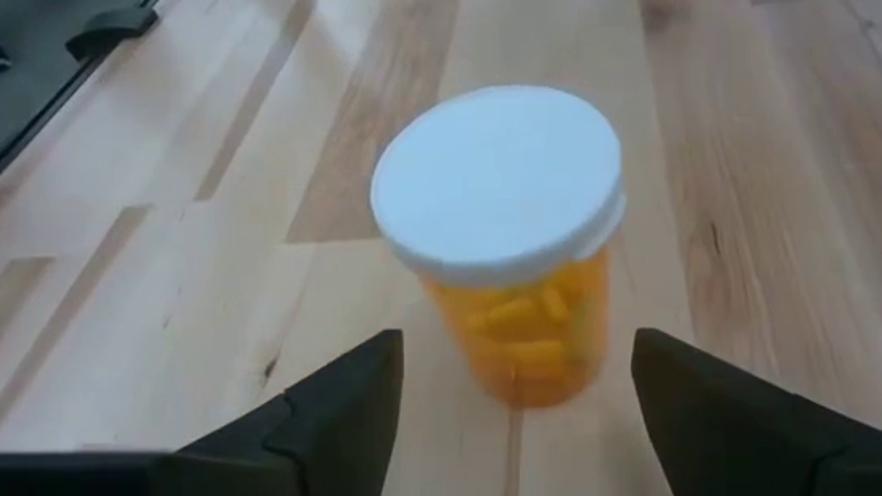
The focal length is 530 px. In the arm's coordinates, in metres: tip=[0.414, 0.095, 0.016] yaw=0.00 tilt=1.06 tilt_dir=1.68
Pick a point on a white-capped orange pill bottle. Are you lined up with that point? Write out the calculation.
White-capped orange pill bottle: pixel (498, 198)
Spot straight below the gripper: (520, 348)
Error right in the image ≈ 0.001 m
Error up in the image ≈ 0.009 m
Image right, in the arm's axes = (cos(yaw), sin(yaw)) = (cos(0.00), sin(0.00)) = (1.000, 0.000)
Image up, in the arm's axes = (-sin(yaw), cos(yaw)) = (0.000, 1.000)
Move = error right · image right + error up · image up = 0.001 · (1.000, 0.000) + 0.009 · (0.000, 1.000) = (0.001, 0.009) m
Target = tip + move = (0.414, 0.095) + (0.001, 0.009) = (0.415, 0.104) m
Distance to move = √(0.001² + 0.009²) = 0.009 m
Lined up (within 0.02 m)? 0.009 < 0.02, so yes
